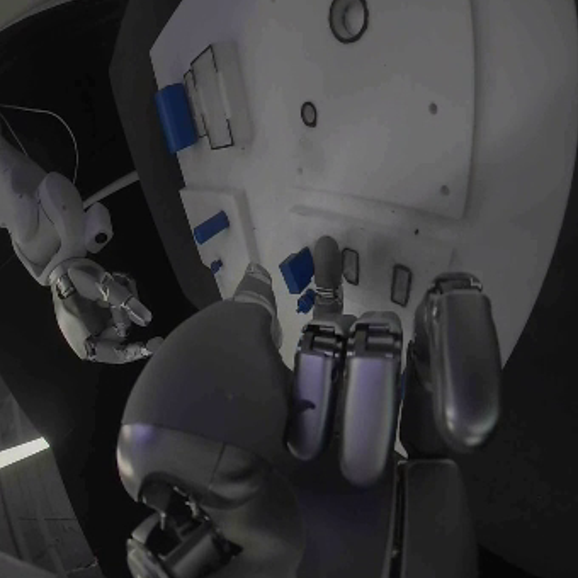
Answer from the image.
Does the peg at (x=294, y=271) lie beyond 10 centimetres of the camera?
yep

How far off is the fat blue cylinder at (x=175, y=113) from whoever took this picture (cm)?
20.1 centimetres

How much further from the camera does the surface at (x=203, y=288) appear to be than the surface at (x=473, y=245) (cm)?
39.9 centimetres

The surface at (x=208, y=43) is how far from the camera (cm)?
15.5 centimetres

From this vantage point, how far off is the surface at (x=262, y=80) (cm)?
14.2 centimetres

